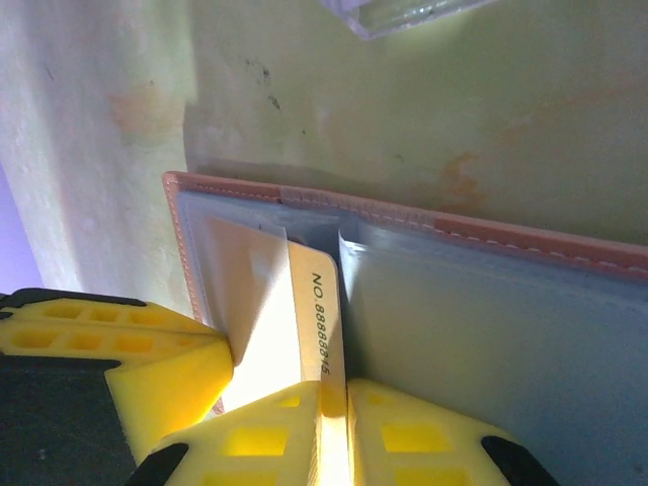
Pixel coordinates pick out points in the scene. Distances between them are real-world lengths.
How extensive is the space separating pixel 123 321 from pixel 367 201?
9.2 centimetres

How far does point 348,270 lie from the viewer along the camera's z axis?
84mm

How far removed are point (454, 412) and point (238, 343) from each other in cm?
7.4

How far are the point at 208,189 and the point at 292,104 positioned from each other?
4.5 cm

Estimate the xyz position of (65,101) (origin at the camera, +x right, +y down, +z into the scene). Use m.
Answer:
(-0.140, -0.076, 0.209)

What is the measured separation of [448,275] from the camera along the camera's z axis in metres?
0.068

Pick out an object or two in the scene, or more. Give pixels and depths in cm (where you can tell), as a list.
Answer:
- clear plastic tray (405,12)
- yellowish credit card (304,314): 9.4 cm

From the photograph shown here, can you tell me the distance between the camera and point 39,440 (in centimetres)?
9.3

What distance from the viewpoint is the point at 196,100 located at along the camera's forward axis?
11.8cm

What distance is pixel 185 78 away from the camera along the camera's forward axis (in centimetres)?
11.8

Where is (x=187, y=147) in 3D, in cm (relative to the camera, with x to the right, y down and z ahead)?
(-4.6, -3.2, 13.0)

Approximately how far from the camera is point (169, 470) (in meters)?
0.057

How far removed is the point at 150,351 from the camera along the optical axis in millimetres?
111

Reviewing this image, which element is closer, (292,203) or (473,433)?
(473,433)

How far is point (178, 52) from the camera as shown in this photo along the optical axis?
0.117 m

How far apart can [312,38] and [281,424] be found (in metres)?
0.075

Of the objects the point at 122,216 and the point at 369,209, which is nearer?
the point at 369,209

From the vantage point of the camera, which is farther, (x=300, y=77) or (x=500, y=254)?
(x=300, y=77)
